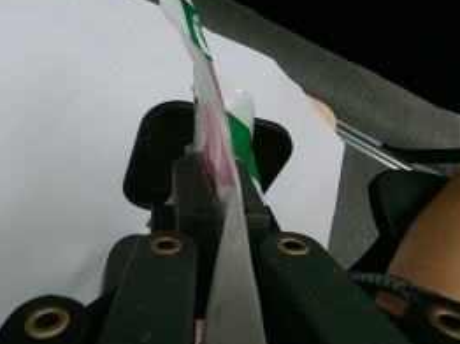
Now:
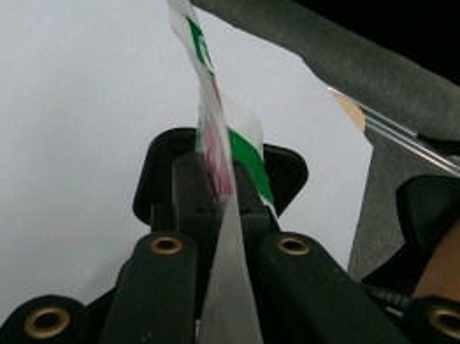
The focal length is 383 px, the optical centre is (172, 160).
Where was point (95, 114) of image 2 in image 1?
[78, 112]
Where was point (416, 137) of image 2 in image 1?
[381, 147]
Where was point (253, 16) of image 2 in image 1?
[225, 31]
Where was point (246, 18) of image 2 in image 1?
[218, 33]
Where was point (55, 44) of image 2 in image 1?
[36, 44]
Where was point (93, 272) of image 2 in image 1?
[79, 265]
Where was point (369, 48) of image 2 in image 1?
[335, 63]
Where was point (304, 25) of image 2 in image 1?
[273, 40]
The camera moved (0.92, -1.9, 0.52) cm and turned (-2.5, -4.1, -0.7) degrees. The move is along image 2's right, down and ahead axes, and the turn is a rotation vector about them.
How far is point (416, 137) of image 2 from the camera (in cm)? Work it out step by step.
In image 1: (381, 147)
Lens distortion: small
Corrected for the turn = (381, 147) rotated by (2.5, 4.1, 0.7) degrees = (419, 132)
Disparity in y = 132 - 137 = -5 px, too small to triangulate
Depth: about 128.8 cm
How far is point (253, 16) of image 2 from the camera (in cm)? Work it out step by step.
In image 1: (225, 31)
Lens distortion: small
Corrected for the turn = (225, 31) rotated by (2.5, 4.1, 0.7) degrees = (256, 11)
Disparity in y = 11 - 16 = -5 px, too small to triangulate
Depth: about 135.8 cm
